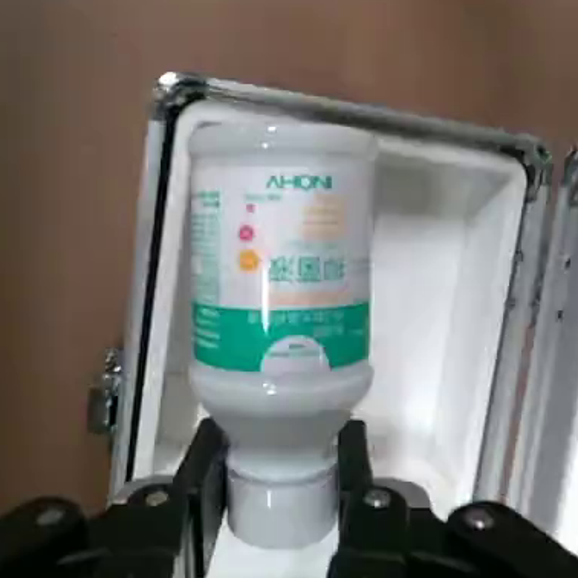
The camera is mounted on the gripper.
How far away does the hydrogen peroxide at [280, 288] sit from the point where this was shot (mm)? Somewhere near 128 mm.
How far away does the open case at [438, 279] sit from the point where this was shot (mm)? Somewhere near 281 mm.
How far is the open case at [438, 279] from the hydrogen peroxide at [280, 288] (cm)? Just about 16.7 cm.
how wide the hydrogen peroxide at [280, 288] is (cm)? Looks like 4.1 cm.
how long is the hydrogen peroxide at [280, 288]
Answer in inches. Maybe 3.8 in.
